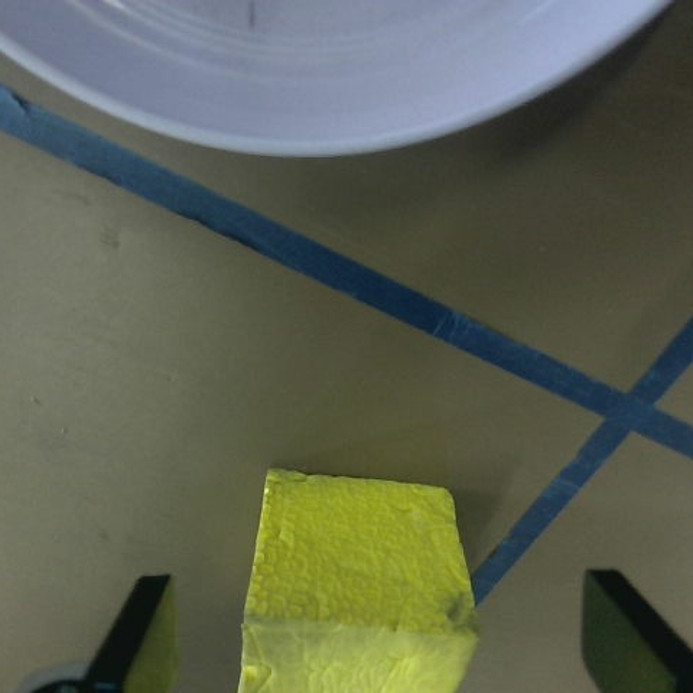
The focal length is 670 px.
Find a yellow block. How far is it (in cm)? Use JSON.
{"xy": [361, 605], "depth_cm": 17.0}
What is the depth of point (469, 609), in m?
0.172
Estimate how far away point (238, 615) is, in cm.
24.6
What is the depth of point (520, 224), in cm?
17.7
